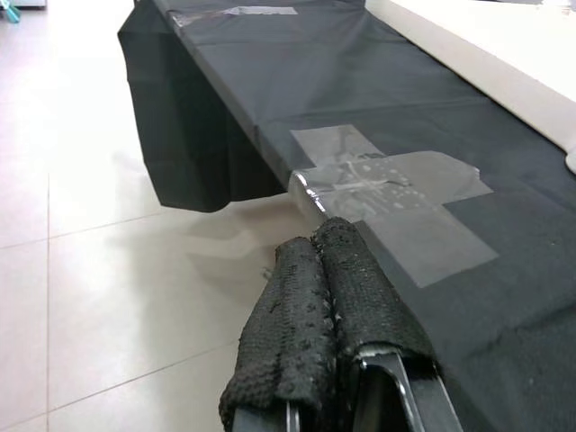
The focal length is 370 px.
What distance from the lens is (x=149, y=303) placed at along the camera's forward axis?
1020 mm

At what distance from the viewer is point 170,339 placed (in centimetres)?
93.9

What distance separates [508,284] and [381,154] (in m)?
0.132

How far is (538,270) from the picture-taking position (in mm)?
199

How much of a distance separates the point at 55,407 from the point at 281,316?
0.975 meters

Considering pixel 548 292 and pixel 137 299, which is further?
pixel 137 299

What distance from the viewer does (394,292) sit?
68mm

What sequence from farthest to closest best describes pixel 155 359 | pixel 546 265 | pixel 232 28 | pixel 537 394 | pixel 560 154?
pixel 155 359, pixel 232 28, pixel 560 154, pixel 546 265, pixel 537 394

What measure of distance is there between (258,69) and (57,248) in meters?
1.057

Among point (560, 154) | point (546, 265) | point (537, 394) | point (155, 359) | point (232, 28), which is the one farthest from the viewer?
point (155, 359)

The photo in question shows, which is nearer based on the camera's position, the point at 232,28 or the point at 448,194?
the point at 448,194

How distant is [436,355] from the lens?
6.16 inches

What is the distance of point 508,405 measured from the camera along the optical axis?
142 mm

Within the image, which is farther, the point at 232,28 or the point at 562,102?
the point at 232,28

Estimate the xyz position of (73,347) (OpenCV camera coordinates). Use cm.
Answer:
(-53.8, 32.8, 89.9)

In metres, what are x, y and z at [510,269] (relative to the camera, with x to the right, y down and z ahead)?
(0.119, 0.030, 0.198)

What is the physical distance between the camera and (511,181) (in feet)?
0.878

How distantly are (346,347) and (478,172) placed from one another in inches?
10.14

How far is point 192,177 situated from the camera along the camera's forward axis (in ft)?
2.908

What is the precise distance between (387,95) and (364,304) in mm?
349

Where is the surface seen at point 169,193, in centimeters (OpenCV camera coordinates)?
(-31.4, -5.7, 94.6)

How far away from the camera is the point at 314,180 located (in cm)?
25.4

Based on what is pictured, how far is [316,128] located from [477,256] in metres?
0.167
